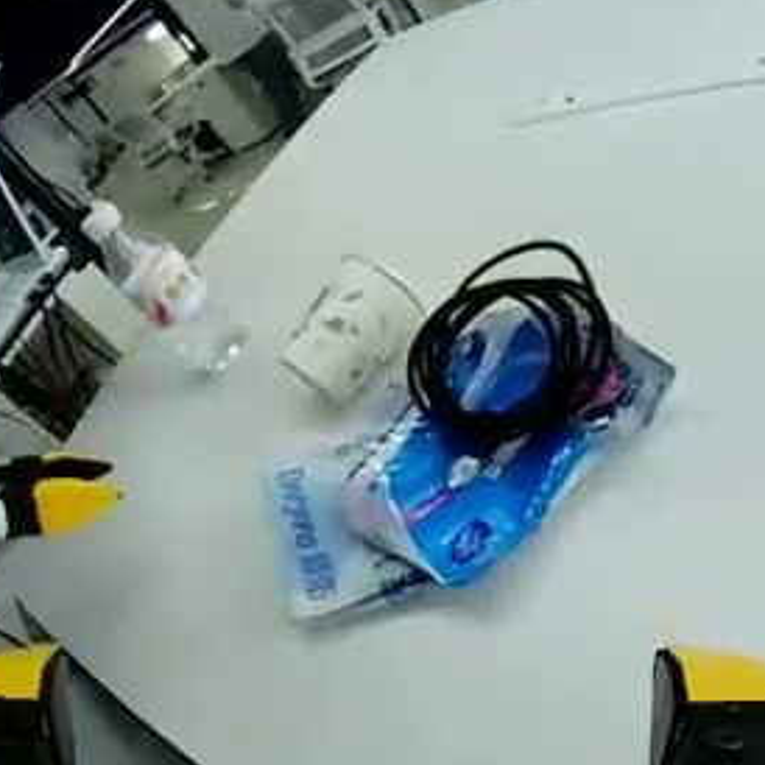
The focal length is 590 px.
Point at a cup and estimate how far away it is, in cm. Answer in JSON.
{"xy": [358, 325], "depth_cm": 35.2}
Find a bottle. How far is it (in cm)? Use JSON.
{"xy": [146, 263], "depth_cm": 44.7}
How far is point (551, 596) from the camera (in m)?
0.227
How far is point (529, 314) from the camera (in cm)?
28.8
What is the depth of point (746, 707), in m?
0.075
